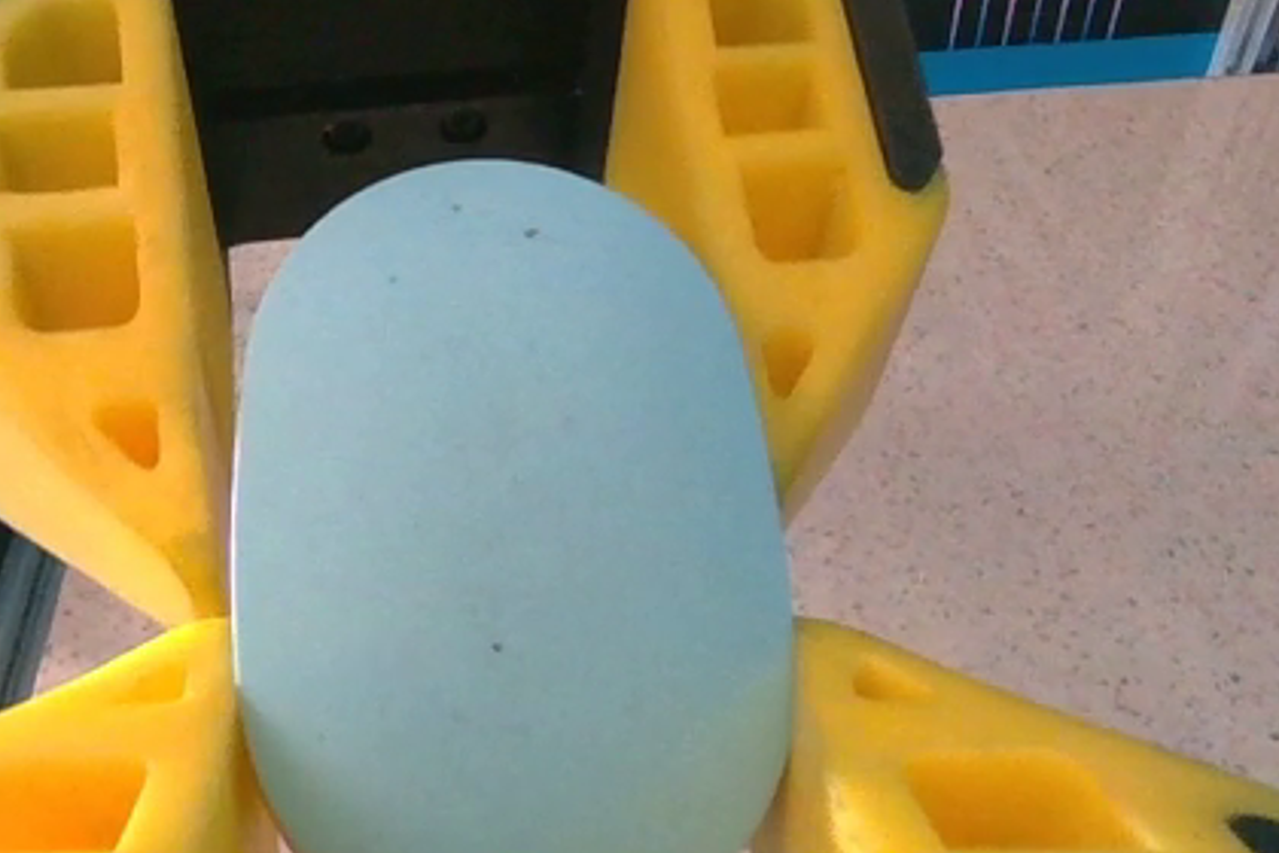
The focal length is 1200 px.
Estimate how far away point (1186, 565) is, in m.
0.45
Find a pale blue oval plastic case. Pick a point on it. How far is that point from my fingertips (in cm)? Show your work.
Where the fingertips would meet: pixel (521, 696), depth ≈ 9.3 cm
Pale blue oval plastic case: pixel (510, 568), depth ≈ 8.1 cm
Ahead = object depth - fingertip depth = 8.1 - 9.3 = -1.2 cm
Right of the fingertips ≈ -0.1 cm
Down from the fingertips ≈ -1.3 cm
Distance = sqrt(ahead^2 + right^2 + down^2) = sqrt((-1.2)^2 + (-0.1)^2 + (-1.3)^2) = 1.8 cm
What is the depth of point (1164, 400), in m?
0.52
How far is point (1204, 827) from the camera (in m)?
0.06
